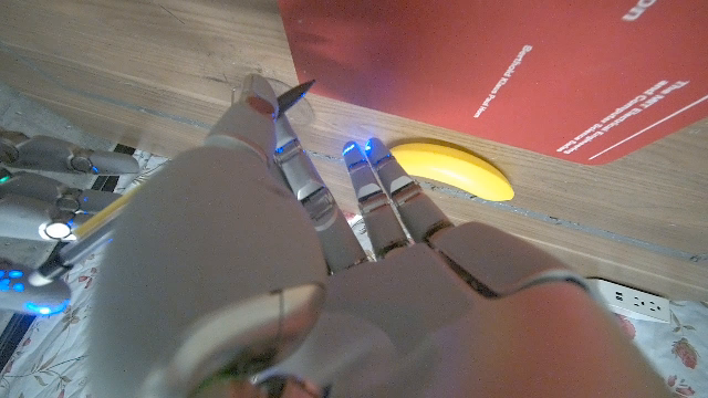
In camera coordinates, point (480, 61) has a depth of 5.4 inches.
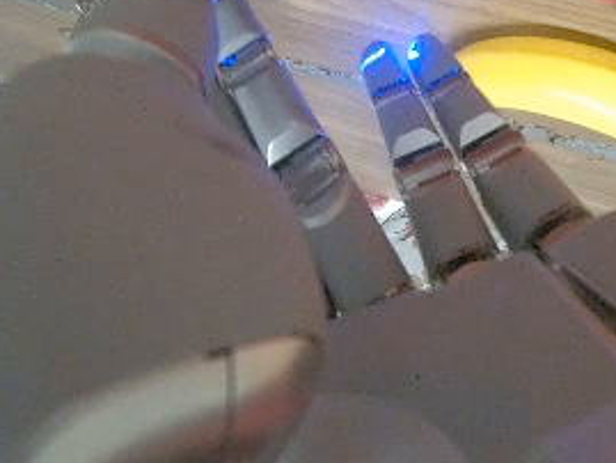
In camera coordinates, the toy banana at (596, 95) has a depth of 8.9 inches.
